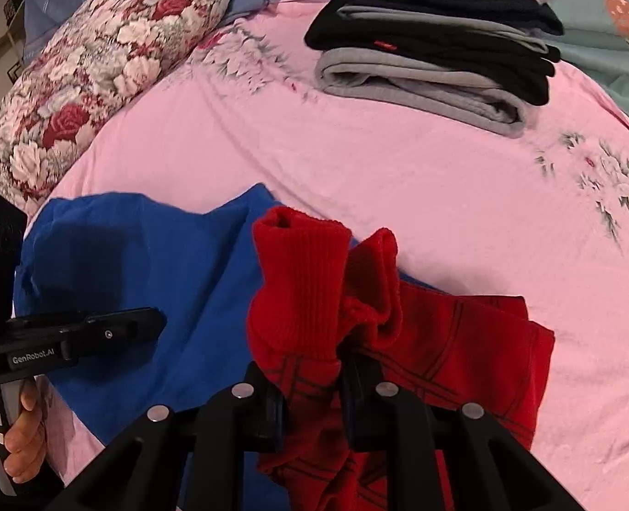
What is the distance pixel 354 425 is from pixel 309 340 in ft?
0.104

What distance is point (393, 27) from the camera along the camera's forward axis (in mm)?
198

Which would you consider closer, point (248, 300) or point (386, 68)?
point (248, 300)

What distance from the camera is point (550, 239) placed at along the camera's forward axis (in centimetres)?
18.1

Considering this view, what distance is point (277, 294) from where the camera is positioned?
94 millimetres

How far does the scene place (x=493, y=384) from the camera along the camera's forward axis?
0.104 m

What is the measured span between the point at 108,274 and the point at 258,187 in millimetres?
132

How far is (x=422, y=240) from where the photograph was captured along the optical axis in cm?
19.1

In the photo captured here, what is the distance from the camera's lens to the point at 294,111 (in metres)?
0.272

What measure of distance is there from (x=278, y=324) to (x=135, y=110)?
43.5 centimetres

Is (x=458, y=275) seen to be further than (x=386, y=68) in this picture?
No

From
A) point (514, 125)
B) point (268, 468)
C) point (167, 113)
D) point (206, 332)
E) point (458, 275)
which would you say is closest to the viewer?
point (268, 468)

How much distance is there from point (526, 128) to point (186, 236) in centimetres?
37.3

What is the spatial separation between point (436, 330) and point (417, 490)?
92 mm

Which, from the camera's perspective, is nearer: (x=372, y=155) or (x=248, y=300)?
(x=248, y=300)

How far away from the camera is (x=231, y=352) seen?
0.149 meters

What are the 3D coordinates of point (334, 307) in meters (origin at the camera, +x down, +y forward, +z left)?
(0.017, 0.091, -0.007)

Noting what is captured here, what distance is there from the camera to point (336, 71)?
0.802ft

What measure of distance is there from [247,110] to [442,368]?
305 mm

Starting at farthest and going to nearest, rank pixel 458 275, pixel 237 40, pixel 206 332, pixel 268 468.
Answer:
1. pixel 237 40
2. pixel 458 275
3. pixel 206 332
4. pixel 268 468

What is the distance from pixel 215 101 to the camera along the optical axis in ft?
0.979

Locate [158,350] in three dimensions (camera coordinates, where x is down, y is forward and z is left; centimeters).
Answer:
(6.0, 15.3, 10.0)

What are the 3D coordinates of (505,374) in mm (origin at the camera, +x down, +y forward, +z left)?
(56, 104, -92)
